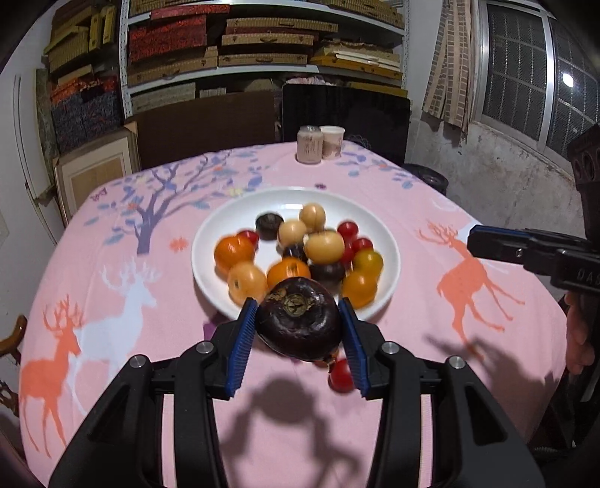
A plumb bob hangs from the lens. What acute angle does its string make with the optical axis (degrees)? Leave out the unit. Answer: 49
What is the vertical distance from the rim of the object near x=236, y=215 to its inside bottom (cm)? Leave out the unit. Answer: 3.1
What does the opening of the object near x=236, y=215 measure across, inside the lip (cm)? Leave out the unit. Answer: 24.8
